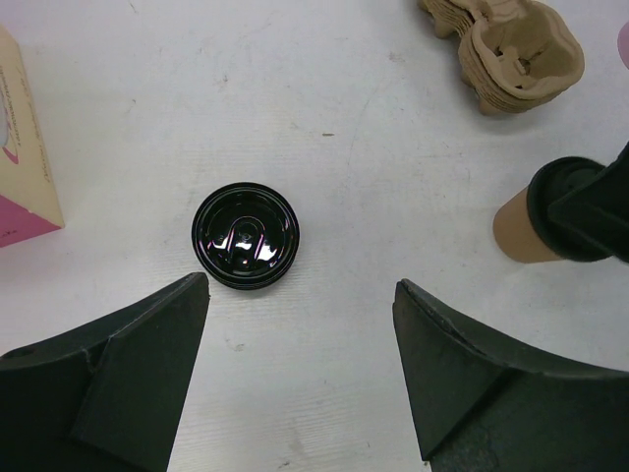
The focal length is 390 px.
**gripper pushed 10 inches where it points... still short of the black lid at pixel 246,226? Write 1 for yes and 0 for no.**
0

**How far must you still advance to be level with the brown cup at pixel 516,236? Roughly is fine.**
about 15 centimeters

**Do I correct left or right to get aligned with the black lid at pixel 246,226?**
left

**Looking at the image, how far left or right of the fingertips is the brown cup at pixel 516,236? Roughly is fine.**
19 centimeters to the right

